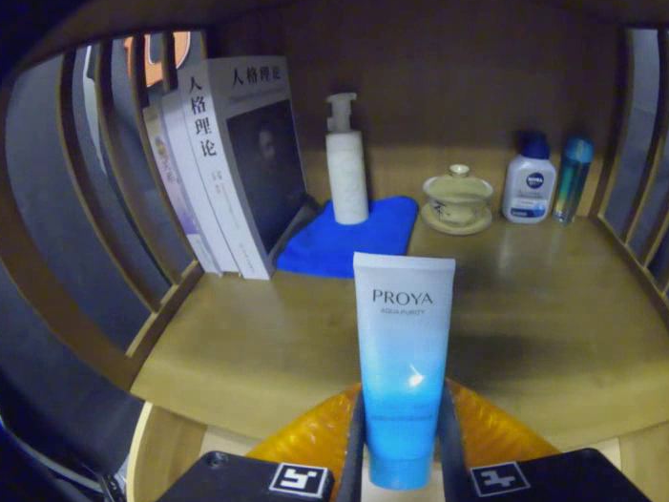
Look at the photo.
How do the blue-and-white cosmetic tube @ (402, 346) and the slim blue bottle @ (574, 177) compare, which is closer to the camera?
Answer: The blue-and-white cosmetic tube.
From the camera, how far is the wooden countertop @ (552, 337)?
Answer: 7.6in.
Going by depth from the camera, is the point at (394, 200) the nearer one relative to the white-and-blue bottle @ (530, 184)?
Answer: No.
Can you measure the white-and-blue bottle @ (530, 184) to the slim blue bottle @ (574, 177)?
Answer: 2.7in.
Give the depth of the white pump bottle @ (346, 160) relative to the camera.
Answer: 13.1in.
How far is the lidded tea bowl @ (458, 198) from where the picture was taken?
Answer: 12.1in.
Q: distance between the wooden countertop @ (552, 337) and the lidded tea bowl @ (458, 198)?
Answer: 7.5in.
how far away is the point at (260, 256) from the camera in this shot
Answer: 12.3in.
